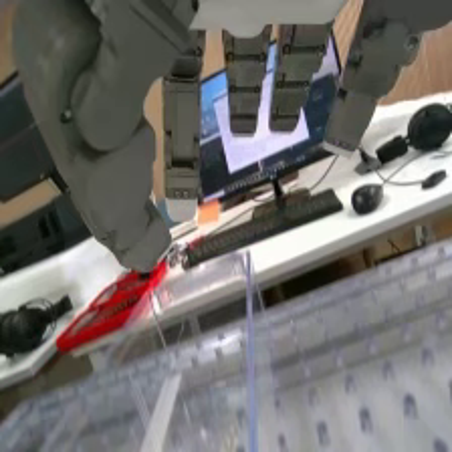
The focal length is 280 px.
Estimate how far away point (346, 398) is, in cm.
17.3
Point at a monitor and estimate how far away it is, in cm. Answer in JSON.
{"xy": [231, 166], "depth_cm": 94.0}
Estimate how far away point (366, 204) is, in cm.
59.7
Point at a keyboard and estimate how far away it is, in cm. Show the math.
Pixel: (289, 214)
Endpoints: (187, 251), (335, 196)
Span in pixels = √((335 − 187)² + (251 − 196)²) = 158 px
True span ≈ 45.5 cm
Depth = focal length × true span / span in pixels = 280 × 45.5 / 158 = 80.6 cm
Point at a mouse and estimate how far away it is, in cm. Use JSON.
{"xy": [366, 198], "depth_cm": 60.2}
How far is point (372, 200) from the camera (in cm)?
59.6
